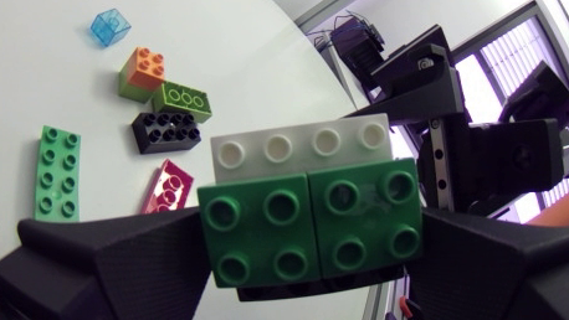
The distance of the white brick at (301, 146) from the black brick at (165, 129) is about 18.8 centimeters.
The distance of the surface at (492, 101) from the surface at (230, 88) is about 256.3 centimeters.
The distance of the surface at (316, 44) from the surface at (519, 9) is about 188.1 centimeters.
The distance of the surface at (536, 30) from the surface at (193, 165) is about 292.4 centimeters.
The black brick at (165, 129) sits 23.9 centimeters from the camera.
Checking the surface at (193, 165) against the white brick at (301, 146), the one with less depth is the white brick at (301, 146).
The surface at (492, 101) sits deeper in the scene than the surface at (367, 246), by 192.7 centimeters.
